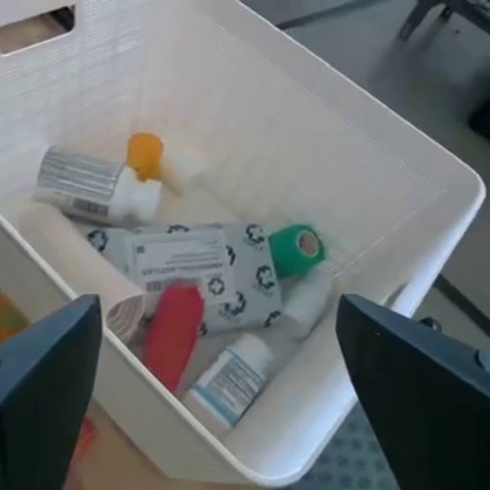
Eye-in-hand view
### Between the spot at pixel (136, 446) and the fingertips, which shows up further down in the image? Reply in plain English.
In the image, the spot at pixel (136, 446) appears further down.

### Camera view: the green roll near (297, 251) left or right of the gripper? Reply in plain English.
Relative to my fingers, the green roll near (297, 251) is on my right.

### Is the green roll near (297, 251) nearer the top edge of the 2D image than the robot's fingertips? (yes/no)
Yes.

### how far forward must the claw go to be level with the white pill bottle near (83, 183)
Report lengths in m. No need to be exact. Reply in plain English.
The forward offset of the white pill bottle near (83, 183) from the gripper's fingertips along the gripper's axis is 0.32 m.

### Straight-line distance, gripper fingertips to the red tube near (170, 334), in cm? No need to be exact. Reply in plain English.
Measured from the fingertips, the red tube near (170, 334) is 28 cm away.

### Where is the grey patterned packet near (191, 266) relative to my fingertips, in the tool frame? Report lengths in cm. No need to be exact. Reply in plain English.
Using the gripper's own axes, the move from the fingertips to the grey patterned packet near (191, 266) is 1 cm left, 12 cm down and 30 cm forward.

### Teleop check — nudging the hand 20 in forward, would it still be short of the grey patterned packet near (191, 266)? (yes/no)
No.

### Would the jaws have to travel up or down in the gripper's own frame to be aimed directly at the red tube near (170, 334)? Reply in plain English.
In the gripper's own frame, pointing straight at the red tube near (170, 334) requires the gripper to move down.

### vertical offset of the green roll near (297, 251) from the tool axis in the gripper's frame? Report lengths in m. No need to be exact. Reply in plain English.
The TCP, moving up or down in the gripper frame to center on the green roll near (297, 251), needs to go 0.11 m down.

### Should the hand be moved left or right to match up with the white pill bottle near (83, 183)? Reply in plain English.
In the photo, the white pill bottle near (83, 183) is found to the left of the gripper.

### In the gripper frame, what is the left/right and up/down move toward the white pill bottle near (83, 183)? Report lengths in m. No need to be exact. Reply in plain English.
In the tool frame, pointing the fingers straight at the white pill bottle near (83, 183) calls for a shift of 0.11 m left and 0.04 m down.

